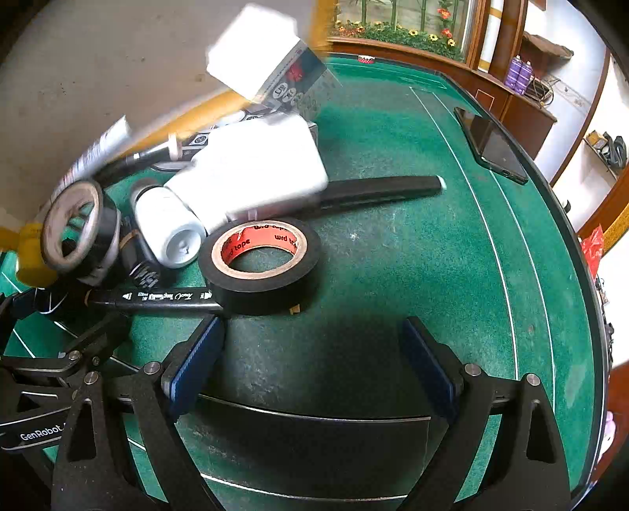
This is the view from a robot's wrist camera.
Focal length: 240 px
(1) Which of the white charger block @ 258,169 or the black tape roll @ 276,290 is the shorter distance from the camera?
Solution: black tape roll
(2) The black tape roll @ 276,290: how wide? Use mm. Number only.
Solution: 58
